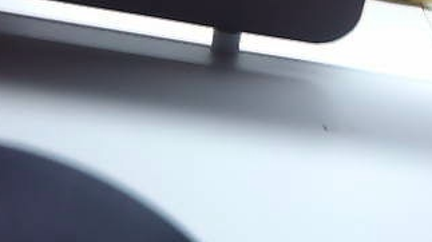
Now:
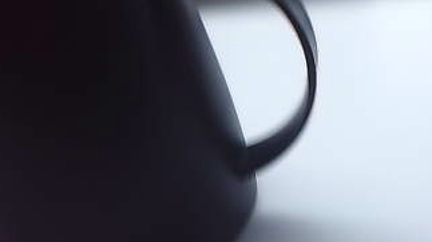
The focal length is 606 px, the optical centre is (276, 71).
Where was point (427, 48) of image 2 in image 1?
out of view
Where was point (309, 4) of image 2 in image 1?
[258, 132]
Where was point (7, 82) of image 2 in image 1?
out of view
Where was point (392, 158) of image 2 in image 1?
out of view
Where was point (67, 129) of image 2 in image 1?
out of view
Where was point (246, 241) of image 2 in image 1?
out of view
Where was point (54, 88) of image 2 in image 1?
out of view
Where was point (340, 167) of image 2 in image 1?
out of view
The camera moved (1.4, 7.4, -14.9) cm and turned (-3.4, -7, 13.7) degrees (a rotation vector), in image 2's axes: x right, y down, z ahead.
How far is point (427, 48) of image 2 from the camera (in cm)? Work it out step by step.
In image 1: out of view, so can't triangulate
Depth ≈ 46.5 cm
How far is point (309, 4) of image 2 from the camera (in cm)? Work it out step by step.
In image 1: (258, 132)
Lens distortion: small
Without the rotation = (258, 132) rotated by (3.4, 7, -13.7) degrees = (342, 90)
Parallax in y = 90 − 4 = 86 px
Pixels from centre = 90 − 71 = 19 px
Depth = (focal length × move down − pixels from centre × move ahead) / parallax = (606 × 7.4 − 19 × (-14.9)) / 86 = (4484.4 − (-283.1)) / 86 = 4767.5 / 86 = 55.4 cm
